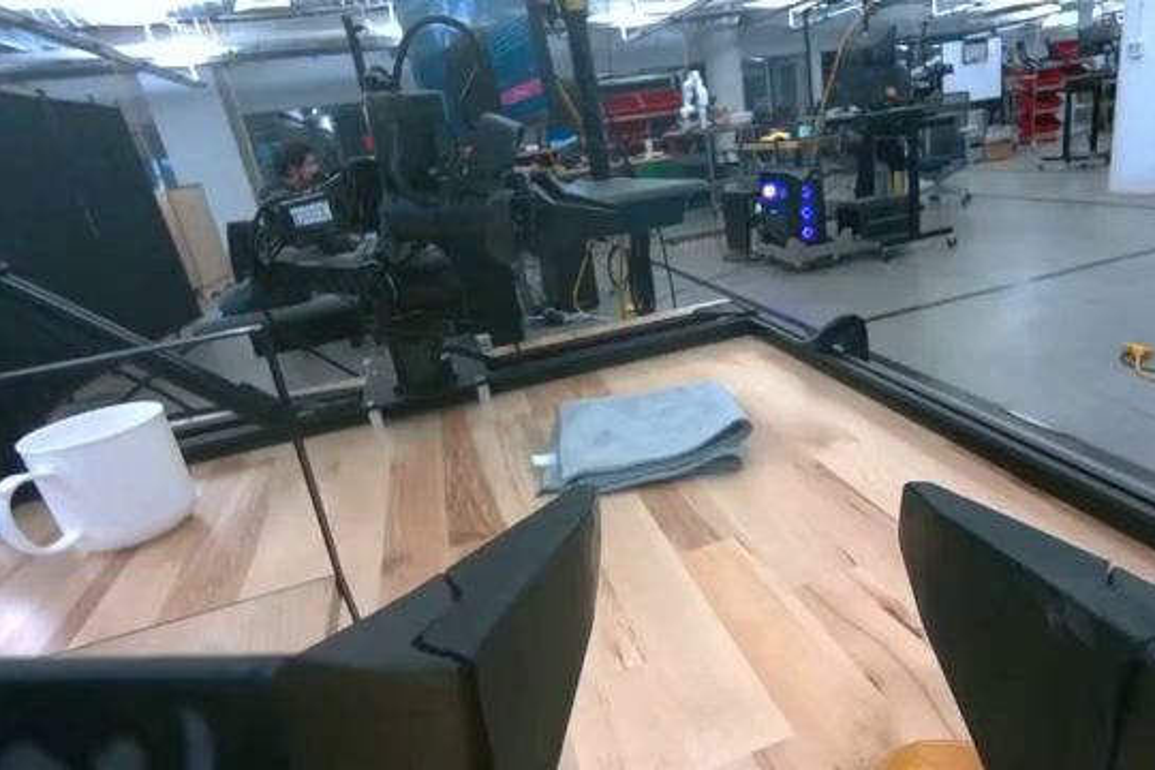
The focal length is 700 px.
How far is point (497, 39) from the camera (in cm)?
97.1
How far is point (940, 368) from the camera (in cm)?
289.5
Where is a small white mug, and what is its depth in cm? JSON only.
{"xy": [105, 475], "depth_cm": 48.6}
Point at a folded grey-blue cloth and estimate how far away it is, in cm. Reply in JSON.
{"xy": [638, 435], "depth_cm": 55.4}
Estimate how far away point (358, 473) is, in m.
0.591
